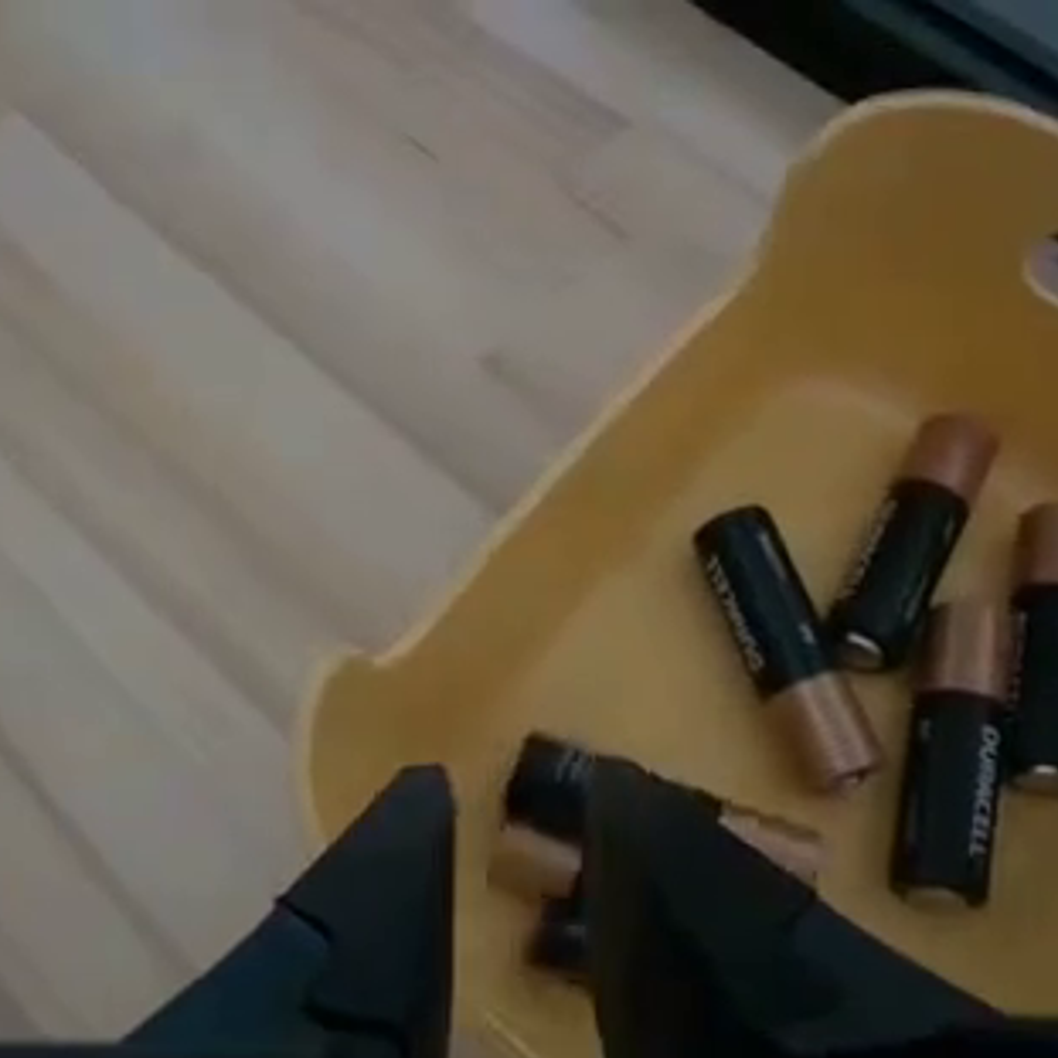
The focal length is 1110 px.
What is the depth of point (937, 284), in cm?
18.4
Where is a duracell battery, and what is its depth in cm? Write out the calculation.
Location: (872, 624)
Endpoints: (872, 526), (946, 561)
Apparent span = sqrt((946 - 872)^2 + (561 - 526)^2) = 82 px
True span ≈ 1.3 cm
Distance from the camera = focal length * true span / apparent span = 1110 * 1.3 / 82 = 17.6 cm
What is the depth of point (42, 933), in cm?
18.0
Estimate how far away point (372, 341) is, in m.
0.223
